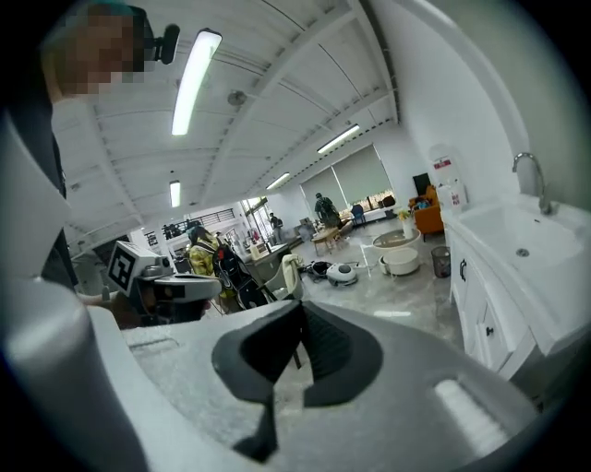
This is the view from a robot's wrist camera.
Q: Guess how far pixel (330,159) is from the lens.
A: 507.2 cm
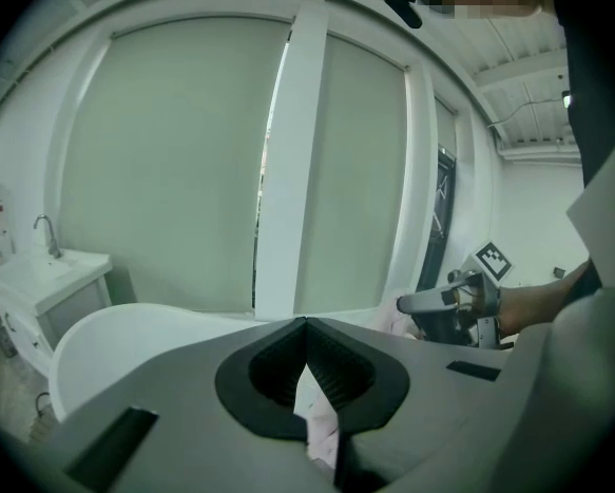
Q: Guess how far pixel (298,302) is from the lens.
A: 106.1 cm
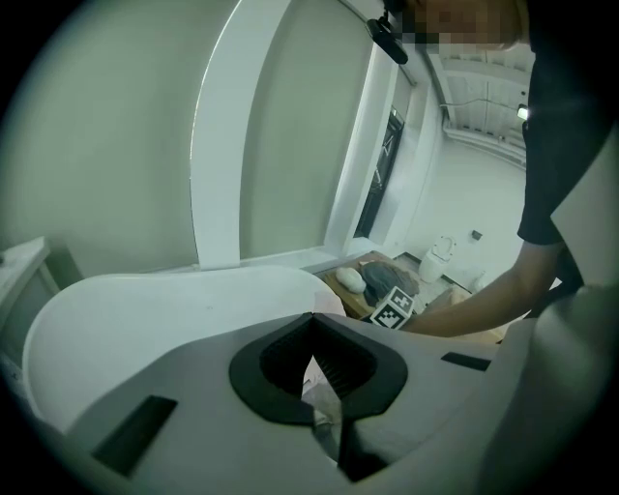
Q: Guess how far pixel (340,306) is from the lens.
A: 69.4 cm
